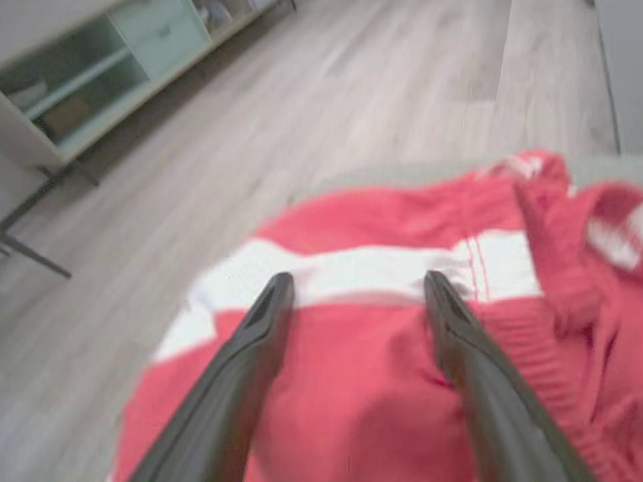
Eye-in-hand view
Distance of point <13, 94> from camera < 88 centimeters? no
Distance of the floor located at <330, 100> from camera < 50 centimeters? no
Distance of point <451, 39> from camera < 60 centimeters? no
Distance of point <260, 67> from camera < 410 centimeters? yes
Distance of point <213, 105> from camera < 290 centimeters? yes
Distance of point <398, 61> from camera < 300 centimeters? yes
